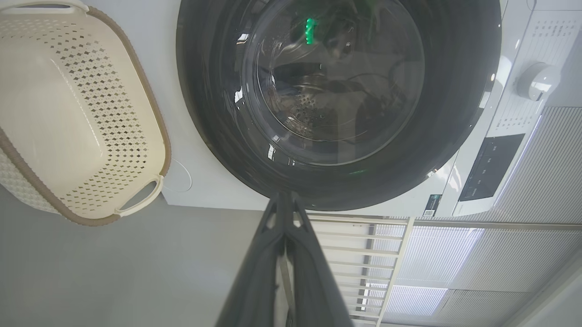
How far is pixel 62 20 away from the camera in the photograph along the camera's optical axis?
0.862ft

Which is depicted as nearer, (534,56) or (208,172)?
(534,56)

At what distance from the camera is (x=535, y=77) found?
317 mm

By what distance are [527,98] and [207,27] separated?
51.6cm

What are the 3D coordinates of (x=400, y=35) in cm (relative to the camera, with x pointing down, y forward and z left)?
(-18.2, 31.9, -16.0)

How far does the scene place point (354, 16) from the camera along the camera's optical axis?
32.3 centimetres

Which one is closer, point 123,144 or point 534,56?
point 534,56

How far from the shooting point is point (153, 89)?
0.40m

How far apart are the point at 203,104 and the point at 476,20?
1.287 ft

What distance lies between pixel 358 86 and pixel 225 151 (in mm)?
254

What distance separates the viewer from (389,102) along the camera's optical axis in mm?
367

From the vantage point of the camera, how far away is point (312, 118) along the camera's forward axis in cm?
41.4

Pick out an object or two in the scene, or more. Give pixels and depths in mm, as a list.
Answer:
- basket [68, 113]: 373 mm
- round knob [536, 82]: 320 mm
- door [454, 91]: 313 mm

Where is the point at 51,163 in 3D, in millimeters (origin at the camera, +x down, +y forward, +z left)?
(5, 350, 400)

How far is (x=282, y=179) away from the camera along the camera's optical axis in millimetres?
433

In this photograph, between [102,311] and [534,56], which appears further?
[102,311]

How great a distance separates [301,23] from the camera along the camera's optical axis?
1.117 feet

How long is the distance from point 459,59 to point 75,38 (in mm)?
548
